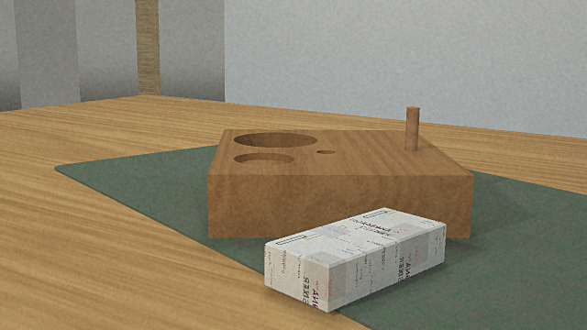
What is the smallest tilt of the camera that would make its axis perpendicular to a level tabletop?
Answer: 77 degrees
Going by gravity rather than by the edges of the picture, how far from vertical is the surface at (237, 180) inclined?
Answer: 0 degrees
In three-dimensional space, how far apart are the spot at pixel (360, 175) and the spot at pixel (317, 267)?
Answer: 8.4 centimetres
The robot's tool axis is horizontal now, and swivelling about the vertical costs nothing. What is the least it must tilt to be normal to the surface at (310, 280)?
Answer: 0 degrees
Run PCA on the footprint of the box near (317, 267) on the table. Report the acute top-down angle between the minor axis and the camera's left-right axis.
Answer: 46 degrees
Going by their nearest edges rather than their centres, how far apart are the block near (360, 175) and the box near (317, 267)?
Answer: 0.9 centimetres
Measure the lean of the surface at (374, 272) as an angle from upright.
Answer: 0 degrees
